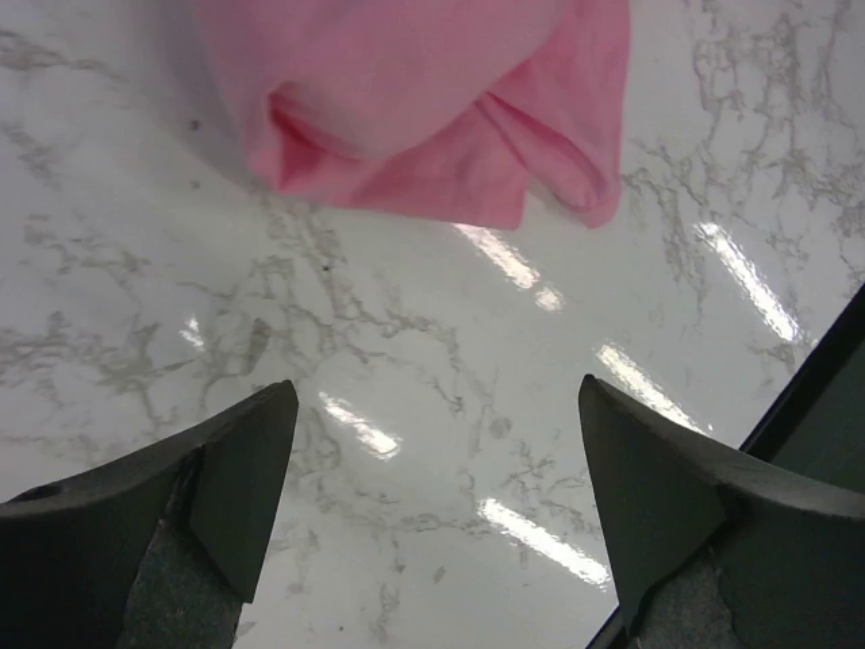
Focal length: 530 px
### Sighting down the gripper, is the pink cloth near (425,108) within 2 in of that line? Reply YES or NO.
YES.

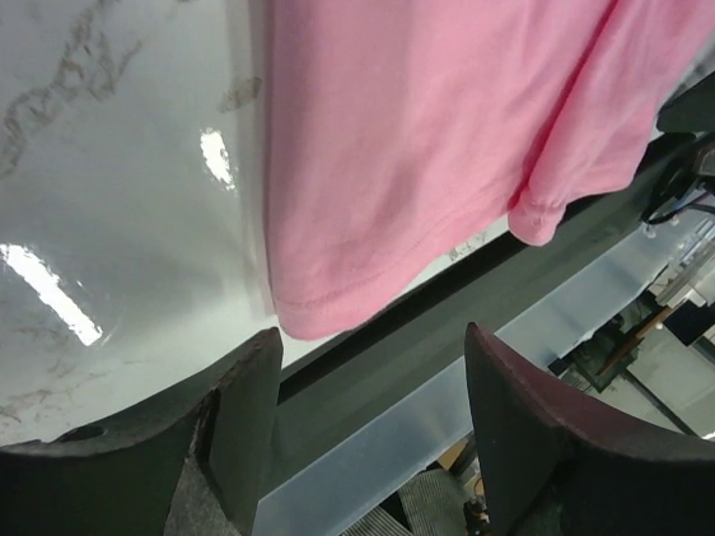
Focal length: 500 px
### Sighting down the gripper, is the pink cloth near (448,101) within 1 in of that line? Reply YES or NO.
NO.

